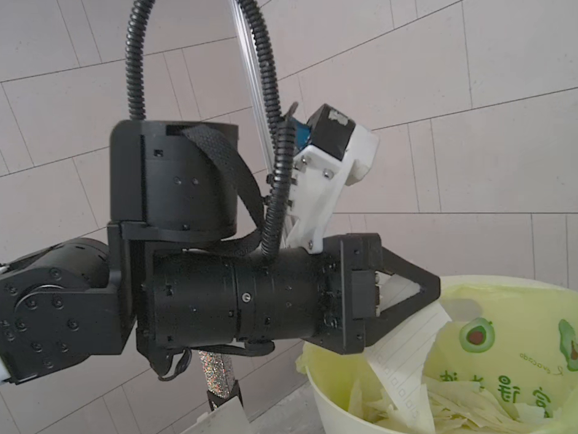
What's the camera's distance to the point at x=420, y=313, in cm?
Close to 31.8 centimeters.
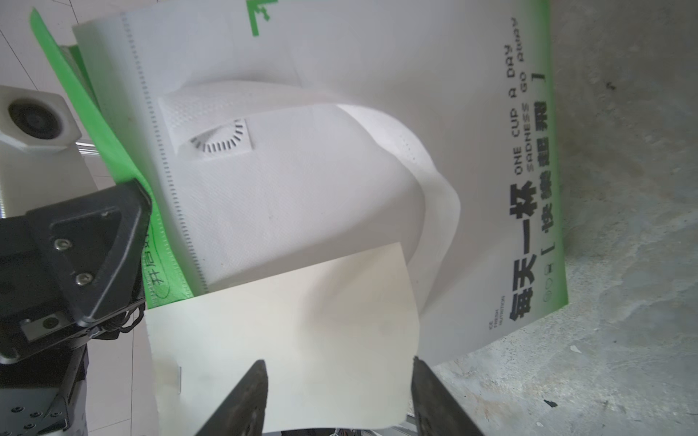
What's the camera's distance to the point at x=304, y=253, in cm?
Close to 12.4 centimeters.
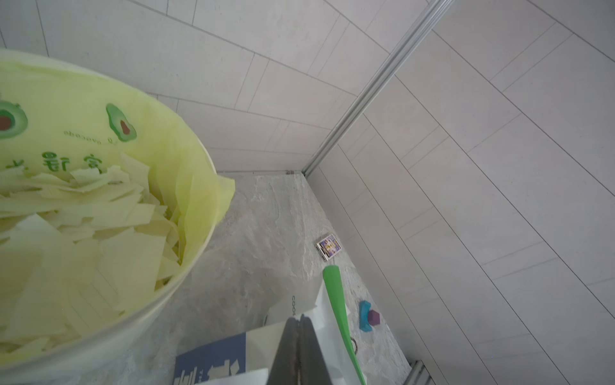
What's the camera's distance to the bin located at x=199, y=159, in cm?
Close to 24.3 centimeters.
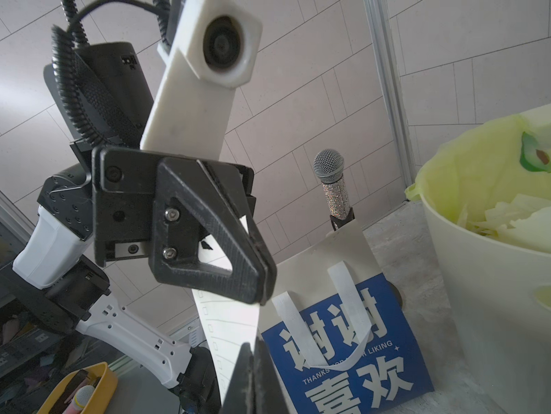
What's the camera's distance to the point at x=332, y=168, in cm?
Close to 39.5 centimeters.
